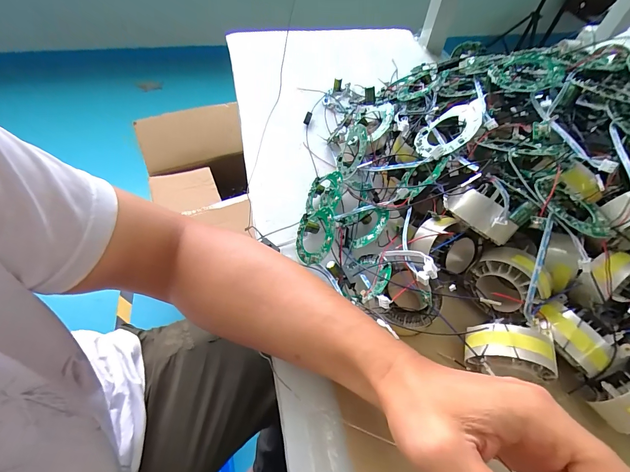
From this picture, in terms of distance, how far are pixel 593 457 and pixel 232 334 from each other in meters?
0.244

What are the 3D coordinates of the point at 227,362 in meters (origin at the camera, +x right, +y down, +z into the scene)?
(-0.122, 0.177, 0.456)

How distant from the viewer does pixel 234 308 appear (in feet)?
0.893

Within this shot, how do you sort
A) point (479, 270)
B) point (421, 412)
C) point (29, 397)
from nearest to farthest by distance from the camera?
1. point (421, 412)
2. point (29, 397)
3. point (479, 270)

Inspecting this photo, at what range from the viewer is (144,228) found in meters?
0.297

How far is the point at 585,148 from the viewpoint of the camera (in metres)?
0.291

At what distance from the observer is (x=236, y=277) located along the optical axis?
0.278 metres

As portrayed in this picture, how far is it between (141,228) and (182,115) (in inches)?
40.71

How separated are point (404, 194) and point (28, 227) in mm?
309

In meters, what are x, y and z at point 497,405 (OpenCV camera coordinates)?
(0.091, 0.085, 0.162)

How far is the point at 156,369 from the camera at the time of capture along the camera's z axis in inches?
17.27

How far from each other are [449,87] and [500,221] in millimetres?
209

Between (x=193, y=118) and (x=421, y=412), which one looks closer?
(x=421, y=412)

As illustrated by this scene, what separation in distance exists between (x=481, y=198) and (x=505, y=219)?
2.7 centimetres

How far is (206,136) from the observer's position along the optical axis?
116.8 centimetres

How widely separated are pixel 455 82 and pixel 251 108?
0.514m

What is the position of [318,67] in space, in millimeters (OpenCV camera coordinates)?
(10, -447, 862)

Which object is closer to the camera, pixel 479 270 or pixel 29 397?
pixel 29 397

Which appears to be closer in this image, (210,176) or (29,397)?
(29,397)

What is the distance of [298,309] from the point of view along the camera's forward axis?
25.5 centimetres

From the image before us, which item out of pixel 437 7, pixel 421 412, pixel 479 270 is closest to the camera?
pixel 421 412

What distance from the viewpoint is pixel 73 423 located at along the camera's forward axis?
0.259 meters

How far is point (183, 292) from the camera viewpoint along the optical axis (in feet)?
0.963
